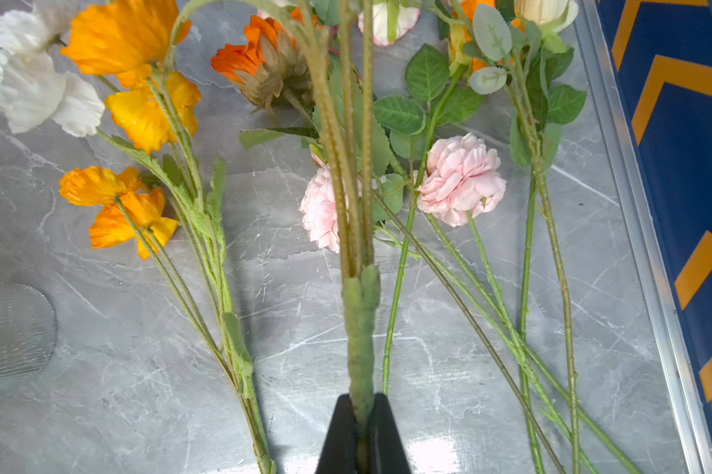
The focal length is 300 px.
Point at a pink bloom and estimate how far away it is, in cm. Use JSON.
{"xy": [317, 208], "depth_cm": 23.4}
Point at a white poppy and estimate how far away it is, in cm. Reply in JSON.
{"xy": [26, 32], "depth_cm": 17.1}
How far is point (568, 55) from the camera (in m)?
0.268
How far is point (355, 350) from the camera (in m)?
0.080
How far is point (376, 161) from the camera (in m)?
0.257
